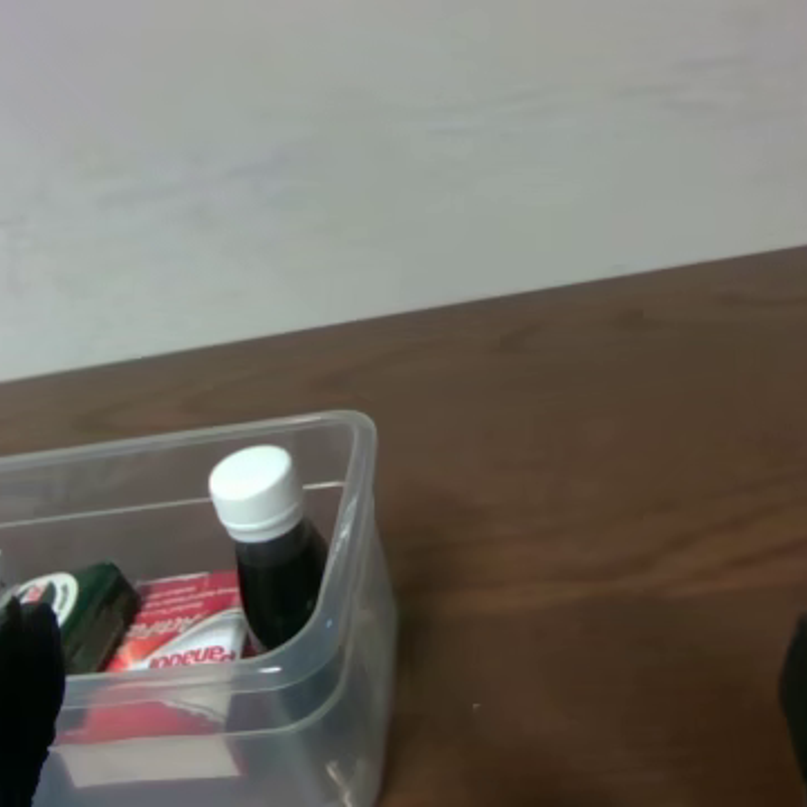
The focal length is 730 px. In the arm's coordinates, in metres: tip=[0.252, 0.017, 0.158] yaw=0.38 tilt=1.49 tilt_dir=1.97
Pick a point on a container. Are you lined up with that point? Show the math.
Container: at (72, 507)
Spot straight below the gripper: below the image
Error right in the image ≈ -0.183 m
Error up in the image ≈ 0.194 m
Image right, in the arm's axes = (cos(yaw), sin(yaw)) = (cos(0.38), sin(0.38)) = (0.929, 0.371)
Image up, in the arm's axes = (-sin(yaw), cos(yaw)) = (-0.371, 0.929)
Move = error right · image right + error up · image up = -0.183 · (0.929, 0.371) + 0.194 · (-0.371, 0.929) = (-0.242, 0.112) m
Goal = tip + move = (0.252, 0.017) + (-0.242, 0.112) = (0.010, 0.129) m
Length of the move = √((-0.242)² + 0.112²) = 0.267 m
Lined up (within 0.02 m)? 0.267 ≥ 0.02, so no
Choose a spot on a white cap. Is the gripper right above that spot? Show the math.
White cap: at (256, 492)
Spot straight below the gripper: below the image
Error right in the image ≈ -0.068 m
Error up in the image ≈ 0.125 m
Image right, in the arm's axes = (cos(yaw), sin(yaw)) = (cos(0.38), sin(0.38)) = (0.929, 0.371)
Image up, in the arm's axes = (-sin(yaw), cos(yaw)) = (-0.371, 0.929)
Move = error right · image right + error up · image up = -0.068 · (0.929, 0.371) + 0.125 · (-0.371, 0.929) = (-0.110, 0.091) m
Goal = tip + move = (0.252, 0.017) + (-0.110, 0.091) = (0.142, 0.108) m
Length of the move = √((-0.110)² + 0.091²) = 0.143 m
Lined up (within 0.02 m)? 0.143 ≥ 0.02, so no
